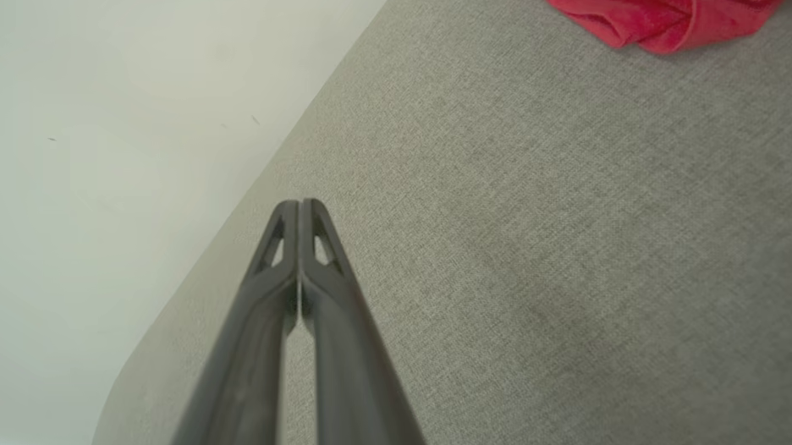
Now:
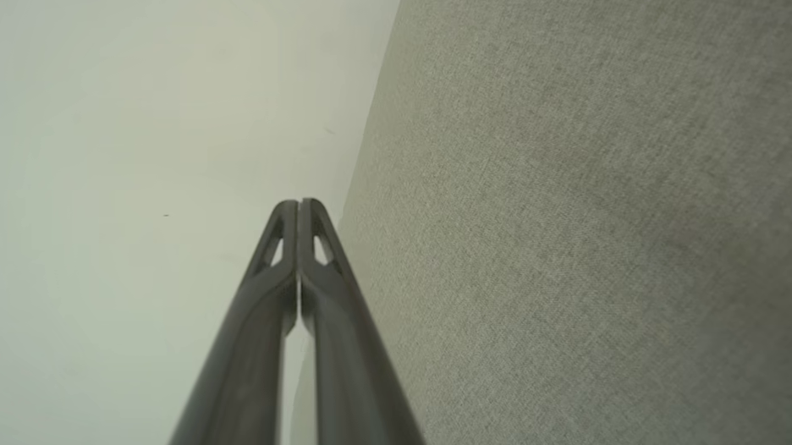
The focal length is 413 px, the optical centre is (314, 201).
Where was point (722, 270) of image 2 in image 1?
[566, 343]
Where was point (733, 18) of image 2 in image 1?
[638, 151]
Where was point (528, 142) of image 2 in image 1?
[445, 191]
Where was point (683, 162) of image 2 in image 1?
[564, 249]
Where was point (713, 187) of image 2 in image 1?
[580, 276]
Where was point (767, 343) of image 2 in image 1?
[583, 410]
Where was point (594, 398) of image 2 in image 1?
[430, 425]
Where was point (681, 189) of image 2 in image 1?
[556, 269]
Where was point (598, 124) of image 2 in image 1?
[508, 196]
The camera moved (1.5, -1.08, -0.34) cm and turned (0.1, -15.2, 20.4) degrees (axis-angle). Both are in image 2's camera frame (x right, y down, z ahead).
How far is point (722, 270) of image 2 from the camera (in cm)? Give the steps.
Same point in image 1: (566, 343)
Lens distortion: too large to triangulate
Depth ≈ 12.1 cm
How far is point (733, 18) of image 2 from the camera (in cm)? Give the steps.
Same point in image 1: (638, 151)
Lens distortion: too large to triangulate
Depth ≈ 12.5 cm
